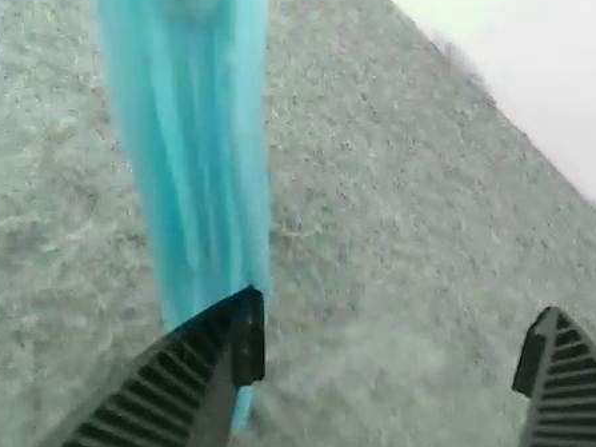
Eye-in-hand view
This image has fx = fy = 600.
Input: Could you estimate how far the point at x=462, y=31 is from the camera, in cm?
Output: Depth: 40.1 cm.
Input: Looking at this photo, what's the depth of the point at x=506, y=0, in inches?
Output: Maybe 14.8 in.
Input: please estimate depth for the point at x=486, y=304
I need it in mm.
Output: I'd say 325 mm.
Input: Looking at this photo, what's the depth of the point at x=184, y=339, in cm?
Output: It's roughly 11.2 cm from the lens.
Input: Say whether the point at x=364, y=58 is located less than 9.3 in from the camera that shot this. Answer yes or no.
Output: no
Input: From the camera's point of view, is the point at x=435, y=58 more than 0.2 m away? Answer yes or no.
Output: yes
